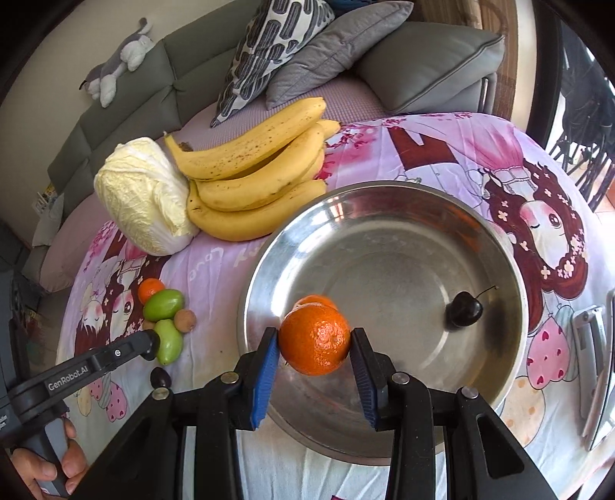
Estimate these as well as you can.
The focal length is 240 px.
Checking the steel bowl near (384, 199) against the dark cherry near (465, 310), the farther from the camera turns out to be the steel bowl.
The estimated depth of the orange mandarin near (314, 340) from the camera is 10.5 cm.
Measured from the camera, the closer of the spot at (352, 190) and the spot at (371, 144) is the spot at (352, 190).
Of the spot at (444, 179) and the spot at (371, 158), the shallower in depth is the spot at (444, 179).
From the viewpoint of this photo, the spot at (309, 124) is 22.0 cm away.
